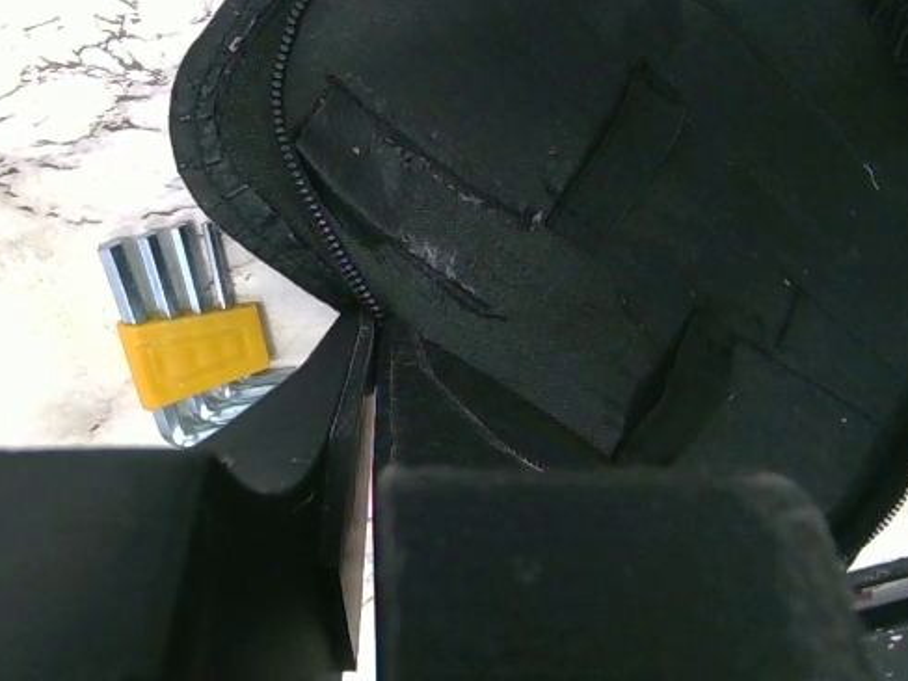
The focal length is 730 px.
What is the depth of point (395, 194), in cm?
16.9
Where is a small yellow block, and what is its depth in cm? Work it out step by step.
Pixel: (183, 356)
Opposite edges: (130, 368), (264, 336)
Size in the image = √((264 − 130)² + (368 − 336)²) = 138 px
Real size ≈ 3.3 cm
Depth = focal length × real size / size in the image = 730 × 3.3 / 138 = 17.5 cm
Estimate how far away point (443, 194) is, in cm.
17.1
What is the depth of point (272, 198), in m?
0.164
